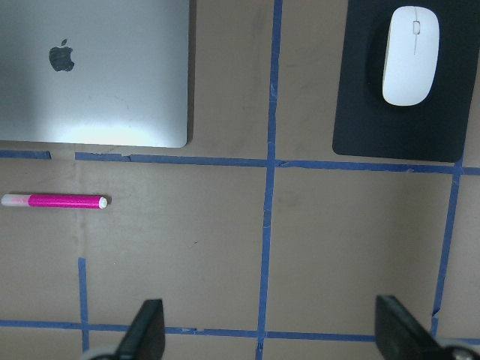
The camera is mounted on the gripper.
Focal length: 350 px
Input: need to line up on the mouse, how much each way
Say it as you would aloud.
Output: Right by eighteen centimetres / up by seventeen centimetres.
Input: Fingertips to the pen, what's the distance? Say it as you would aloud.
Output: Thirty-eight centimetres.
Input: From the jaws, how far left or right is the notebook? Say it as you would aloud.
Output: Left by eighteen centimetres.
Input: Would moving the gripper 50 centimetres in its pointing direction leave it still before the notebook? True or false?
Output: False.
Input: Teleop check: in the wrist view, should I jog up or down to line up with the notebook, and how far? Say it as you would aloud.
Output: Up by sixteen centimetres.
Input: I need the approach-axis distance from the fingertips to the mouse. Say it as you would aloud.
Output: Twenty-six centimetres.
